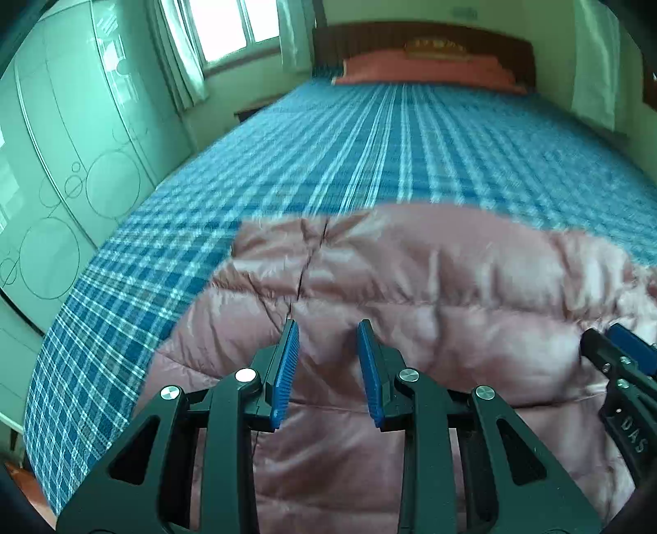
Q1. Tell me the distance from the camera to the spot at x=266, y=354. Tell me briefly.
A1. Somewhere near 8.8 cm.

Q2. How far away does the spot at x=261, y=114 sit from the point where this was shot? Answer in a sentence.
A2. I'd say 69.4 cm.

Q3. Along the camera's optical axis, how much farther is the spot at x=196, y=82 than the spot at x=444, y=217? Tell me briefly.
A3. 118.6 cm, approximately.

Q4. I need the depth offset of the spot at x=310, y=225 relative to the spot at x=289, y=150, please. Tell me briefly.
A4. Roughly -21.0 cm.

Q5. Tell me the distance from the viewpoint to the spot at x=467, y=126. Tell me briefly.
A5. 39.9 cm, roughly.

